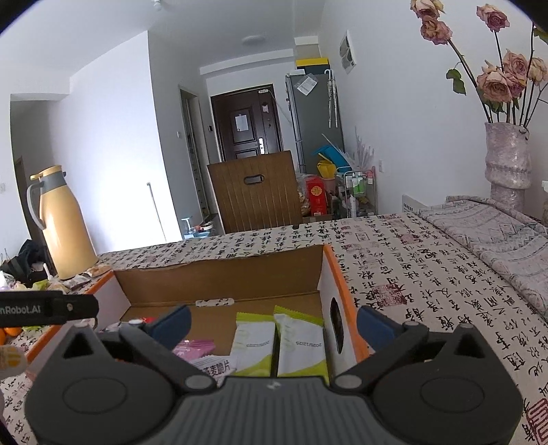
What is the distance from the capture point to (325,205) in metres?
1.88

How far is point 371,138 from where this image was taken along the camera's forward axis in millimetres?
1743

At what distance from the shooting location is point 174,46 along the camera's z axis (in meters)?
2.50

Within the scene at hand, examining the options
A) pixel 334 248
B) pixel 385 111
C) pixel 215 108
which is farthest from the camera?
pixel 215 108

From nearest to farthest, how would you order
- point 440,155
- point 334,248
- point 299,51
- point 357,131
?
point 334,248
point 440,155
point 357,131
point 299,51

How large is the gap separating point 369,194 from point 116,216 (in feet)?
9.24

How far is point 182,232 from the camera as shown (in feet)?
9.26

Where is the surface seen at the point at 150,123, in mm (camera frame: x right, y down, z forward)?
(-1343, -1343, 2282)

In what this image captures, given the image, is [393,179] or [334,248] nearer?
[334,248]

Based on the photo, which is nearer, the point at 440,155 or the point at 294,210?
the point at 440,155

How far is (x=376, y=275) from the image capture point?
0.35 metres

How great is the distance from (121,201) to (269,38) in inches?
122.98

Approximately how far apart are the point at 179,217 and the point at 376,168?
215.6cm

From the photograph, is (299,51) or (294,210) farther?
(299,51)

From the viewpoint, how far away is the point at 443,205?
1.806 ft

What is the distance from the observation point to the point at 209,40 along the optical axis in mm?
2628

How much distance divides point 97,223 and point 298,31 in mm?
3747

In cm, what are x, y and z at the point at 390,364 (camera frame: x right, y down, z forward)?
(3.3, 3.3, 6.1)

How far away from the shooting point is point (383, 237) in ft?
1.55

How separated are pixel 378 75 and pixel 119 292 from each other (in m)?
1.75

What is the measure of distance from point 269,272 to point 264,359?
13.4cm

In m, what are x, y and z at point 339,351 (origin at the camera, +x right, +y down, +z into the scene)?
(0.055, 0.089, 0.201)

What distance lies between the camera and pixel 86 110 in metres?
2.16
